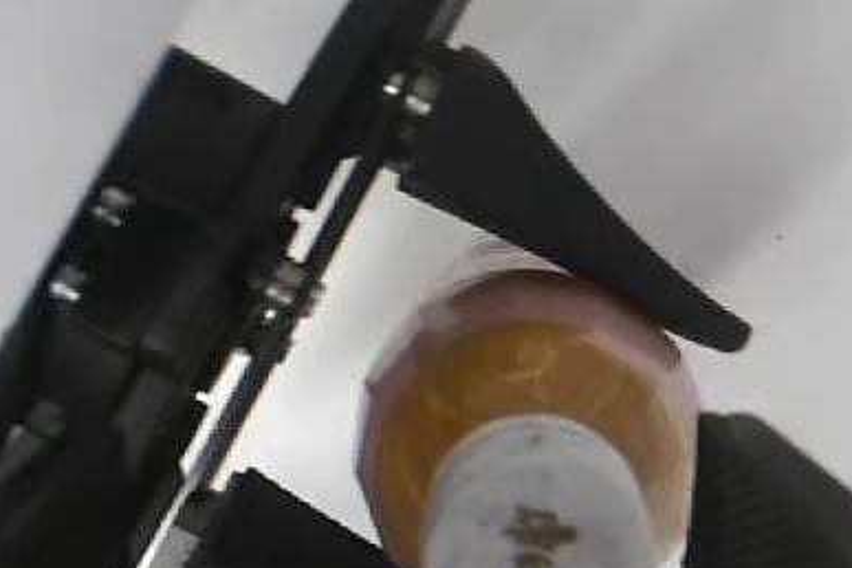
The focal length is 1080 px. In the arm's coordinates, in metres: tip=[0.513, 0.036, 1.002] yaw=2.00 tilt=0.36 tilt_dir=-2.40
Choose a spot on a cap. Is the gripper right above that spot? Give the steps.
Cap: at (542, 547)
Where the gripper would land: (442, 409)
Error right in the image ≈ 0.015 m
Error up in the image ≈ -0.009 m
Image right, in the arm's axes = (cos(yaw), sin(yaw)) = (cos(2.00), sin(2.00)) = (-0.416, 0.909)
Image up, in the arm's axes = (-sin(yaw), cos(yaw)) = (-0.909, -0.416)
Move = error right × image right + error up × image up = 0.015 × (-0.416, 0.909) + (-0.009) × (-0.909, -0.416) = (0.002, 0.017) m
New position = tip + move = (0.513, 0.036) + (0.002, 0.017) = (0.515, 0.053) m
Length of the move = √(0.002² + 0.017²) = 0.017 m
Lined up (within 0.02 m)? 0.017 < 0.02, so yes
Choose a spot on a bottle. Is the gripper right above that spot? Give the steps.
Bottle: at (529, 441)
Where the gripper would land: (442, 409)
Error right in the image ≈ 0.013 m
Error up in the image ≈ 0.003 m
Image right, in the arm's axes = (cos(yaw), sin(yaw)) = (cos(2.00), sin(2.00)) = (-0.416, 0.909)
Image up, in the arm's axes = (-sin(yaw), cos(yaw)) = (-0.909, -0.416)
Move = error right × image right + error up × image up = 0.013 × (-0.416, 0.909) + 0.003 × (-0.909, -0.416) = (-0.008, 0.011) m
New position = tip + move = (0.513, 0.036) + (-0.008, 0.011) = (0.505, 0.047) m
Length of the move = √((-0.008)² + 0.011²) = 0.014 m
Lined up (within 0.02 m)? 0.014 < 0.02, so yes
